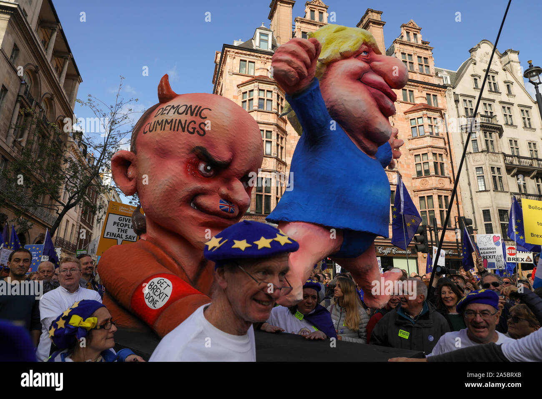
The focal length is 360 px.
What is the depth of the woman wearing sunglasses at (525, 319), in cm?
285.7
